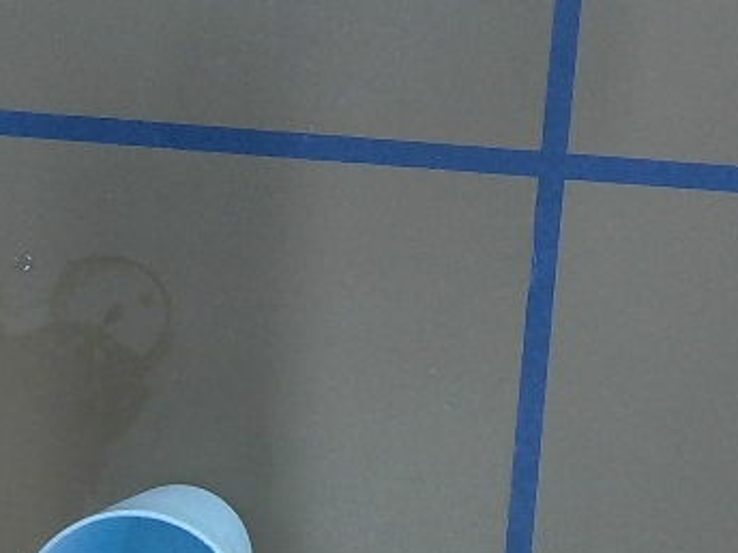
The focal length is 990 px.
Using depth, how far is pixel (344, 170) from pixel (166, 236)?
approximately 2.9 inches

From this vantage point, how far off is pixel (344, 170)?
approximately 15.0 inches

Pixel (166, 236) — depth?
approximately 15.0 inches

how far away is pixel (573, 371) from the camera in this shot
approximately 15.2 inches

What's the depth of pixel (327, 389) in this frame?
approximately 15.1 inches

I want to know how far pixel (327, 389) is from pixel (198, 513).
approximately 2.9 inches

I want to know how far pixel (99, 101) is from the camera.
approximately 14.9 inches

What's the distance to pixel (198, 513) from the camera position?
approximately 13.3 inches

